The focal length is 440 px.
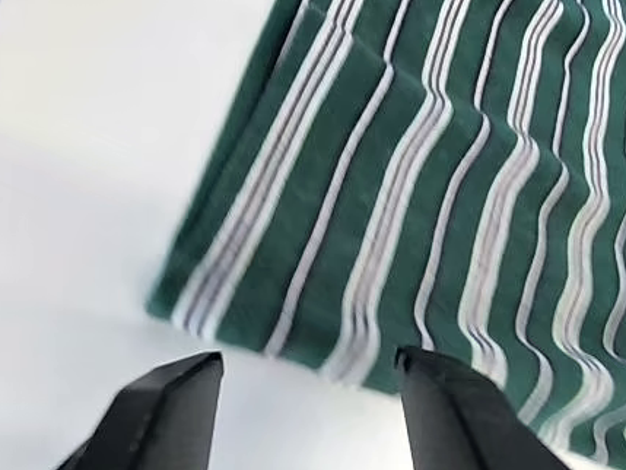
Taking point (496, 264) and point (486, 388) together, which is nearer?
point (486, 388)

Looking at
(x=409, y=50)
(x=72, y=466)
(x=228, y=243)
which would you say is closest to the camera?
(x=72, y=466)

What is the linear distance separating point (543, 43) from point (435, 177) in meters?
0.10

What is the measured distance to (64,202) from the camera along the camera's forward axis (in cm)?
13.3

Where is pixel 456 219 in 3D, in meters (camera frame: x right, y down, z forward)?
(0.056, -0.006, 0.173)

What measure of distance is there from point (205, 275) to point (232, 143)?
1.86 inches

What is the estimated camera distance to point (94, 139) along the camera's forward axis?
14.2 cm

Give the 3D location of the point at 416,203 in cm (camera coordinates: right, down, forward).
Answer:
(3.9, -1.1, 17.0)

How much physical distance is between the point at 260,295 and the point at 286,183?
0.04 meters

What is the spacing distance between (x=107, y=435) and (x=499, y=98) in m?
0.20

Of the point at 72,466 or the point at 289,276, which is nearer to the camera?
the point at 72,466

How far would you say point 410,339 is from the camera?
5.87 inches

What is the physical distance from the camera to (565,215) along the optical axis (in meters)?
0.20

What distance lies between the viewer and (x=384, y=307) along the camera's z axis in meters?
0.15

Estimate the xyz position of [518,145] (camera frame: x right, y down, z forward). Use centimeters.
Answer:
(8.6, -3.7, 19.1)

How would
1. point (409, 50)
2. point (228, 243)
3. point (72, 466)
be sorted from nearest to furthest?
1. point (72, 466)
2. point (228, 243)
3. point (409, 50)

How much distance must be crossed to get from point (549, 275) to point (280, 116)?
0.12m

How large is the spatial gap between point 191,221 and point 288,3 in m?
0.09

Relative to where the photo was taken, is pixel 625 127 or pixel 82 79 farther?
pixel 625 127

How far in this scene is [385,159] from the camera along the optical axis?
171mm

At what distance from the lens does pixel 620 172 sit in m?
0.22

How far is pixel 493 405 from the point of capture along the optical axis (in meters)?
0.07

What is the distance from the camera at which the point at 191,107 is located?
0.513 ft
